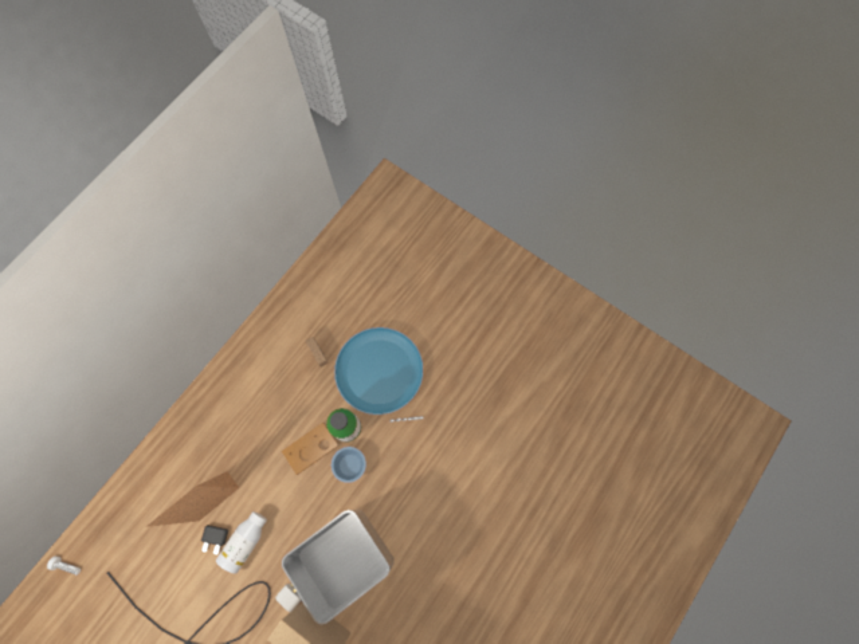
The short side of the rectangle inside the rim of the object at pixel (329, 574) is 5 inches.
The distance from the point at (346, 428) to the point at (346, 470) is 4 inches.
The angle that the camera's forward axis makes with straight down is 17 deg.
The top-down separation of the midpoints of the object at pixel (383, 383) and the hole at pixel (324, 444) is 7 inches.
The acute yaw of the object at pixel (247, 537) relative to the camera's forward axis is 32 deg.
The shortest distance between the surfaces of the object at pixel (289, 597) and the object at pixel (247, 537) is 3 inches.
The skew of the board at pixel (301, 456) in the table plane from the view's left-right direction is 36 deg.
